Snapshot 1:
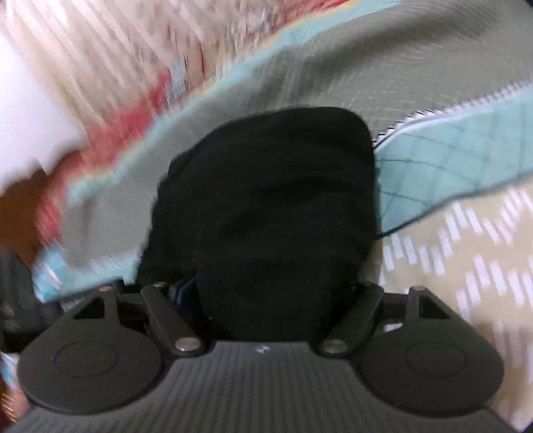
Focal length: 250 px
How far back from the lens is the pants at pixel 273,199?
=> 0.127 m
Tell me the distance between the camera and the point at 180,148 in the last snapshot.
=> 0.460 m
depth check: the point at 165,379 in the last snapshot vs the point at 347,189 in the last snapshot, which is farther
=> The point at 347,189 in the last snapshot
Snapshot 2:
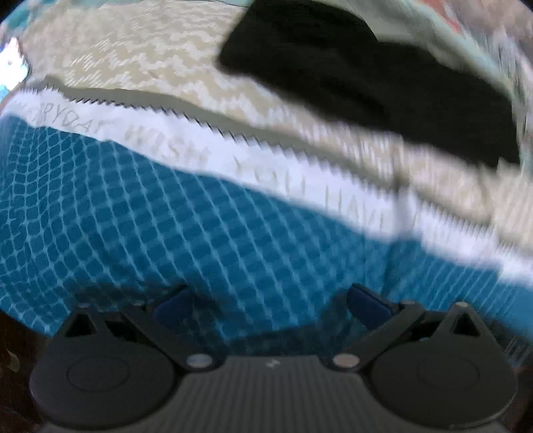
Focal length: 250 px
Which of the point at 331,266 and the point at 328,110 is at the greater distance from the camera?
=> The point at 328,110
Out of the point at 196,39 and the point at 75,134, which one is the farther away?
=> The point at 196,39
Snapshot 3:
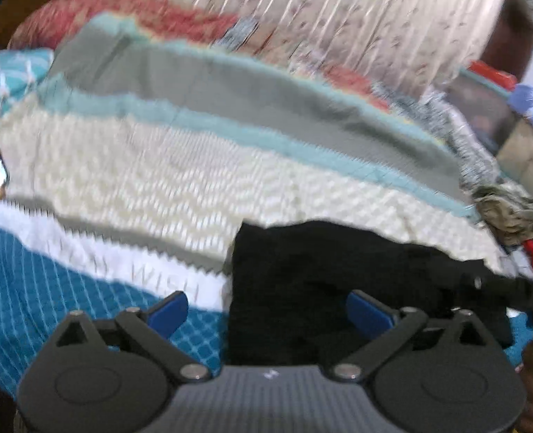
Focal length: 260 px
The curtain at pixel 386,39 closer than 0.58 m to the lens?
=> No
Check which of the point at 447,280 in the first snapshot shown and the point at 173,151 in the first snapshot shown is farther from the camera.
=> The point at 173,151 in the first snapshot shown
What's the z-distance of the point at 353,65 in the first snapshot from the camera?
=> 0.282 m
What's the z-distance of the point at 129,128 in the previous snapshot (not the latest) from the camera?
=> 0.151 m
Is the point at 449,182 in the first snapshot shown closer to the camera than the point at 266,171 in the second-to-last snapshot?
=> Yes
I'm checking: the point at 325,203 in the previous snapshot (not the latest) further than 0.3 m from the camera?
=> No
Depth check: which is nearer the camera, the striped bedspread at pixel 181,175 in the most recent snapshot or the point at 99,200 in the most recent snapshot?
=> The point at 99,200 in the most recent snapshot
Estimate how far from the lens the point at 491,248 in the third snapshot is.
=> 0.489 m
